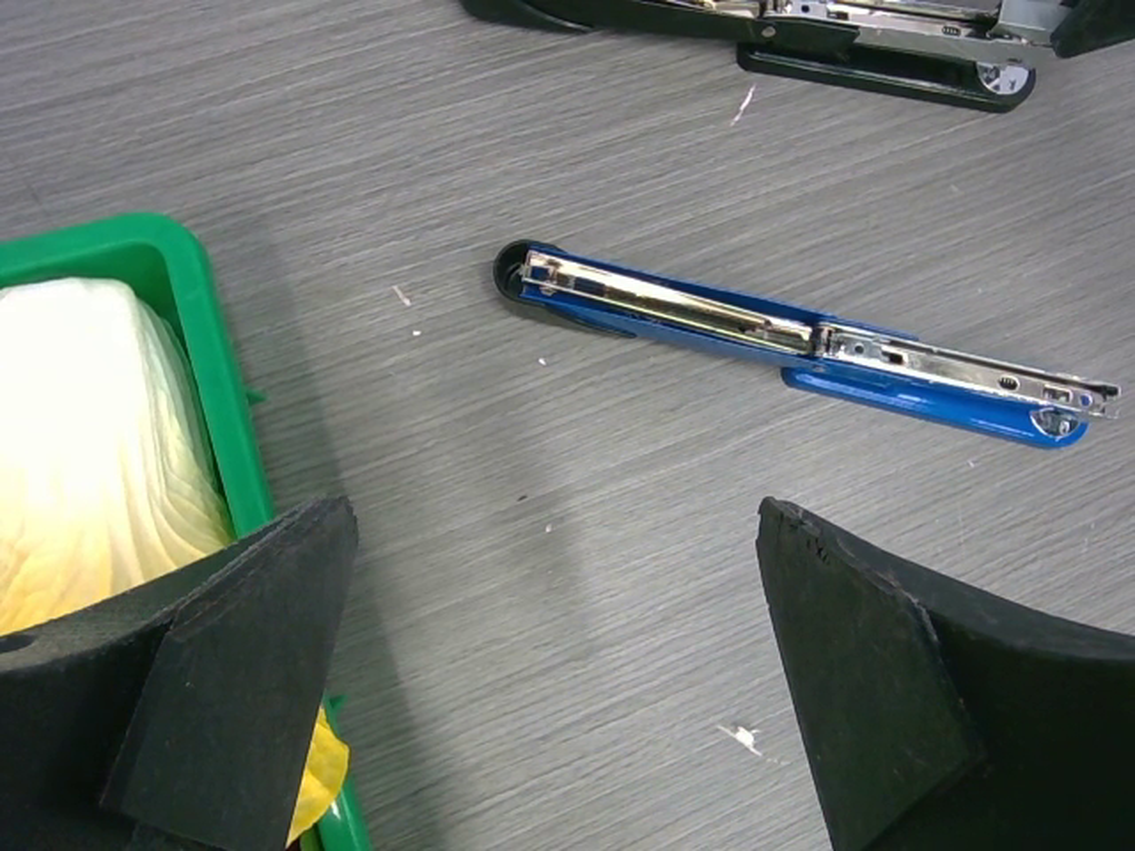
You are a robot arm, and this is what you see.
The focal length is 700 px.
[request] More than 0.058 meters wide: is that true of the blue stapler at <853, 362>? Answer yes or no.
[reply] no
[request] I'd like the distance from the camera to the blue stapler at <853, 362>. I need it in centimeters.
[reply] Roughly 29.8 centimeters from the viewpoint.
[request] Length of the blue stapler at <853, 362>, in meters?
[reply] My estimate is 0.279 meters.
